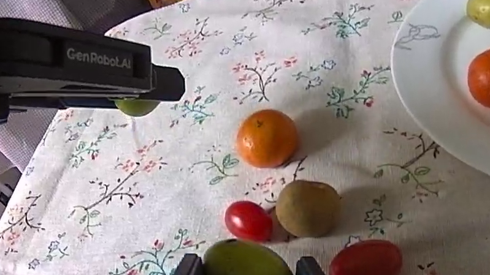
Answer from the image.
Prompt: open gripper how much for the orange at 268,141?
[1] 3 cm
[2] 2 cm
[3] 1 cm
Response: [1]

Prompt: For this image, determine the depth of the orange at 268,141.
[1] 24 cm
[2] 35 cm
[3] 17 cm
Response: [1]

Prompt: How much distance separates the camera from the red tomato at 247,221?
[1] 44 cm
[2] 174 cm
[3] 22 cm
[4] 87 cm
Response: [3]

